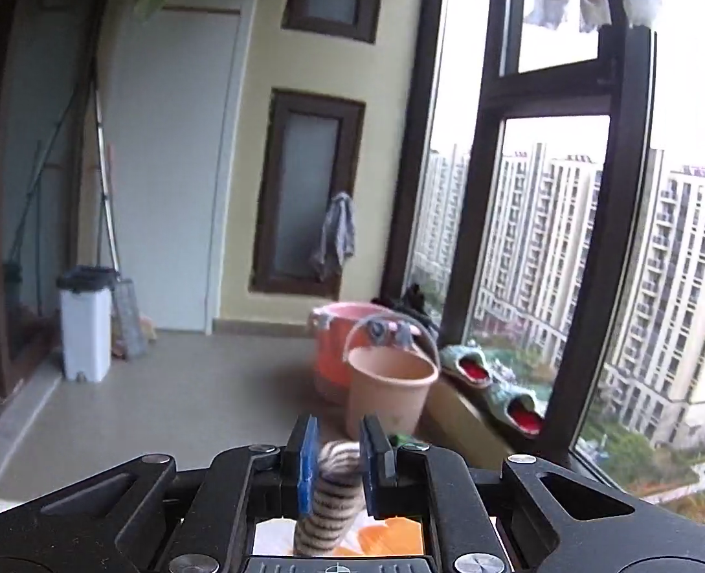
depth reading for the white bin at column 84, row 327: 1.6 m.
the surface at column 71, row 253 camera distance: 2.0 m.
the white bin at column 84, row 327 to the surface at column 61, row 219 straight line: 0.7 m.
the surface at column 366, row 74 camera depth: 2.2 m.
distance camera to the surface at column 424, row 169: 2.3 m.
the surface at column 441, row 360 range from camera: 1.7 m.
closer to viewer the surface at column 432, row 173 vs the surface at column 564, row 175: The surface at column 564, row 175.
